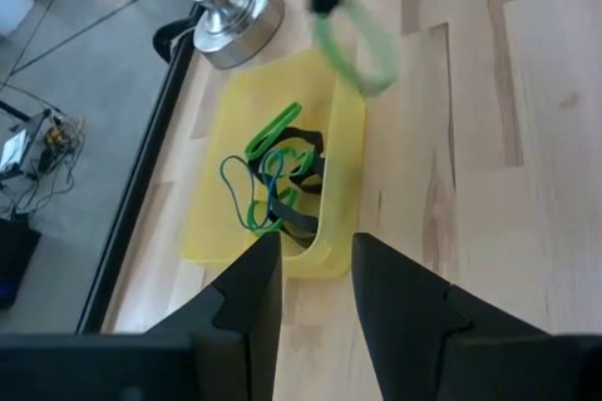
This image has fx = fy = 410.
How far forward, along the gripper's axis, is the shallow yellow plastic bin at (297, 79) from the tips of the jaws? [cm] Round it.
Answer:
29
